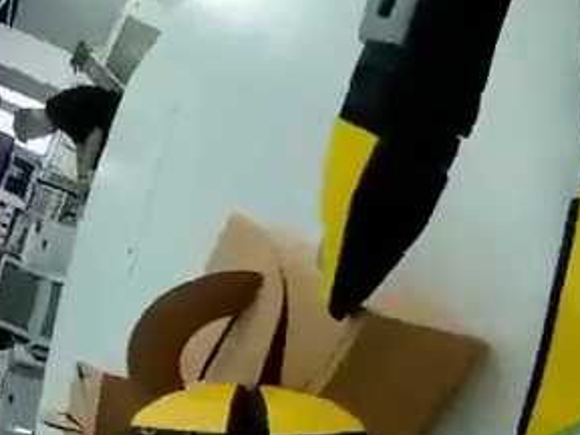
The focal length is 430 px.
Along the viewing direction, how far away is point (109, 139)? 111.8 cm, roughly.
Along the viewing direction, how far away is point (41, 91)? 457.6 cm, roughly.
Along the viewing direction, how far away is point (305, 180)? 29.9 cm, roughly.
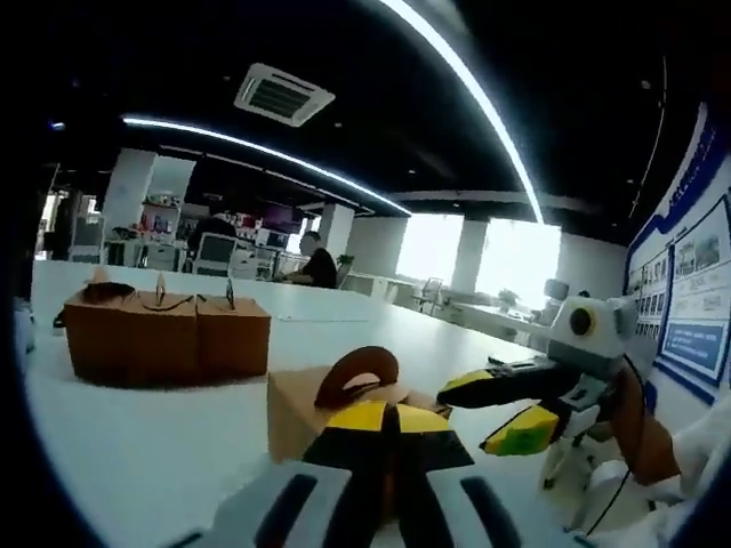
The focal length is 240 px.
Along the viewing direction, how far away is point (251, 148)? 327.7 cm, roughly.
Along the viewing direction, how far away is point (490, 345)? 73.2 cm, roughly.
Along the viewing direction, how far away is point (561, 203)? 286.4 cm, roughly.
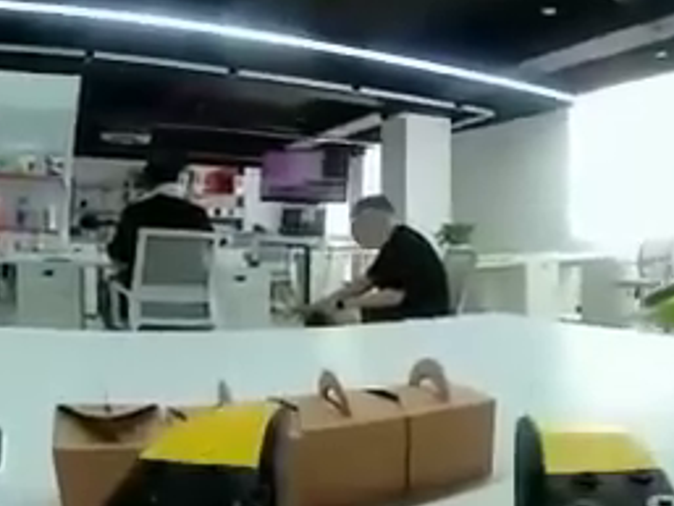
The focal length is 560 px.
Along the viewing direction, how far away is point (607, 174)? 481.3 cm, roughly.
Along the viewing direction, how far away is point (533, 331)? 125.2 cm, roughly.
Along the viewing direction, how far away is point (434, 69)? 487.4 cm, roughly.
